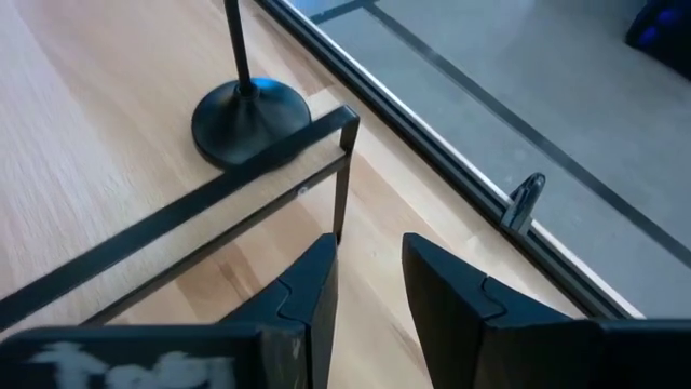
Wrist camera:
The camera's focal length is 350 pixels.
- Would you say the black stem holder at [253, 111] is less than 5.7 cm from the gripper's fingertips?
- No
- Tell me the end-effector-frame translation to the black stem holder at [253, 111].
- 6.0 cm left, 3.0 cm up and 9.8 cm forward
